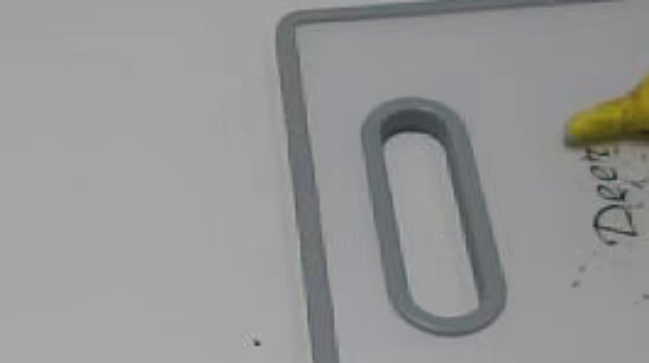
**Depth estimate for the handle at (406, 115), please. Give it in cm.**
46.4 centimetres

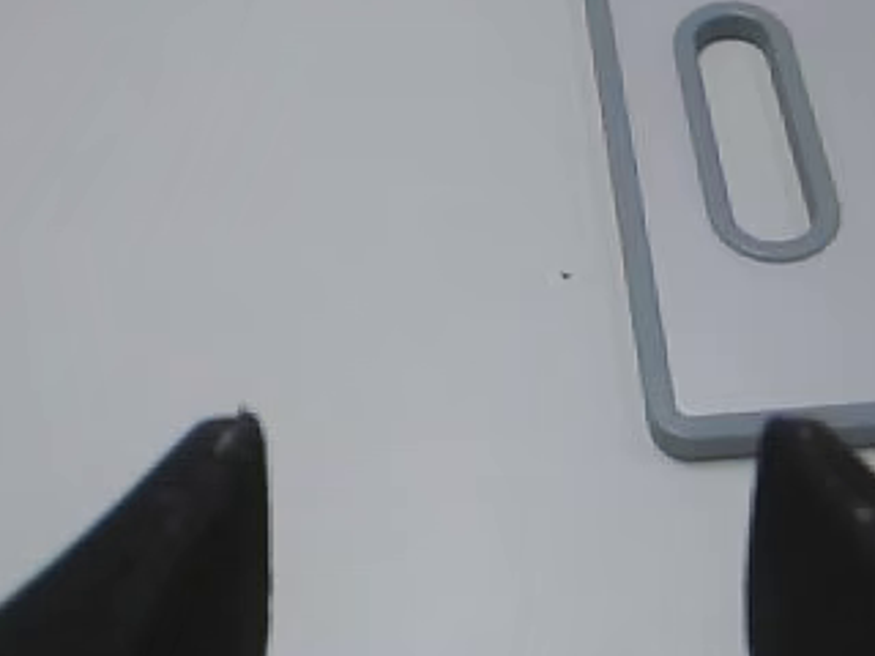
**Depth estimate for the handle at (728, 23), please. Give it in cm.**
47.2 centimetres

